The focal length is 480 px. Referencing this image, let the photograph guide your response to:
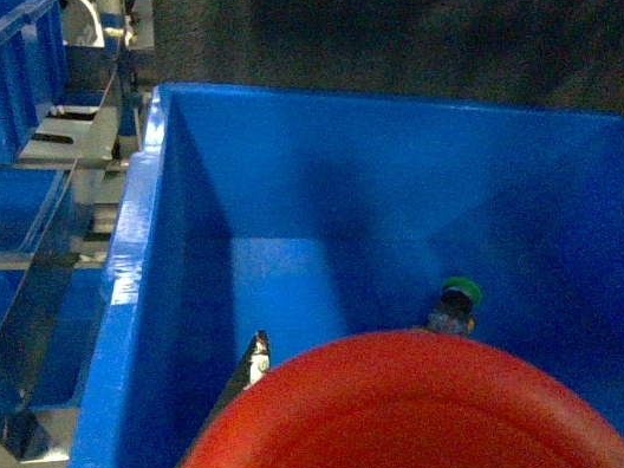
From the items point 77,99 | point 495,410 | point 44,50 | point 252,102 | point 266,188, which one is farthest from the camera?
point 77,99

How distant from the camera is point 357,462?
68 millimetres

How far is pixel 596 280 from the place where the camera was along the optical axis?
1.668ft

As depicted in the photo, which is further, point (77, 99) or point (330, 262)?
point (77, 99)

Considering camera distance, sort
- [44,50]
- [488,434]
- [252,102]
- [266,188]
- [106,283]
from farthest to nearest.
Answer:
[44,50]
[266,188]
[252,102]
[106,283]
[488,434]

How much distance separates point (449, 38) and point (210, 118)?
0.224 metres

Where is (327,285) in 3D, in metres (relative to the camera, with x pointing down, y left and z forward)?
(0.051, -0.016, 0.479)

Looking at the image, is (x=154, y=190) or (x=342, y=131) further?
(x=342, y=131)

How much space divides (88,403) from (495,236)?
0.494 m

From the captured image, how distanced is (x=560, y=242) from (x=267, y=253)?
33.8 centimetres

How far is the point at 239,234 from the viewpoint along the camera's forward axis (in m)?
0.507

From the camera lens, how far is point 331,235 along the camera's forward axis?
52.8cm

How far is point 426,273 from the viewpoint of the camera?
0.511m

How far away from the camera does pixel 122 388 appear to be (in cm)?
19.1

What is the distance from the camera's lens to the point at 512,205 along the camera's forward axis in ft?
1.771

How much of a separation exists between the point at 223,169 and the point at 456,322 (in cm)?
25.5

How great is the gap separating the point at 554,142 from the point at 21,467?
1.781 feet

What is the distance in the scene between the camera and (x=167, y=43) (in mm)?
395

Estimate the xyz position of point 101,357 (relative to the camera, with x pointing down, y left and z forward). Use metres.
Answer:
(0.052, 0.090, 0.199)

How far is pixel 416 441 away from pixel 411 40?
405 mm

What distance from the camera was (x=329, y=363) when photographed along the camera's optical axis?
0.258 feet

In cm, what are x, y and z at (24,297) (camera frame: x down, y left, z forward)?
(5.1, 23.2, 37.7)

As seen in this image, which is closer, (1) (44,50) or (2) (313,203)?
(2) (313,203)
